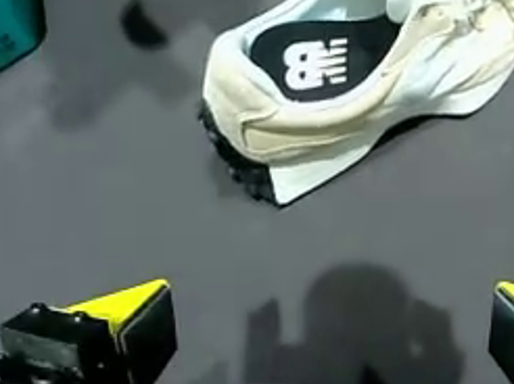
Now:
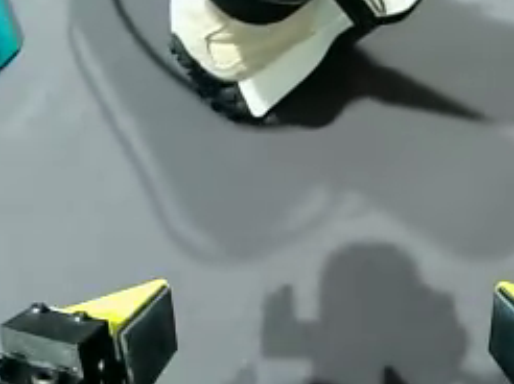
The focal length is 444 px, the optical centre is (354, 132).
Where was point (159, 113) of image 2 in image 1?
[171, 165]
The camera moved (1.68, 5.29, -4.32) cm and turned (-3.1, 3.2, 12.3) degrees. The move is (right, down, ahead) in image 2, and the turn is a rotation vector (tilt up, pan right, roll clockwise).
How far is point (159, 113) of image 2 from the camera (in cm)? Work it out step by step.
In image 1: (171, 165)
Lens distortion: too large to triangulate
Estimated depth ≈ 33.8 cm
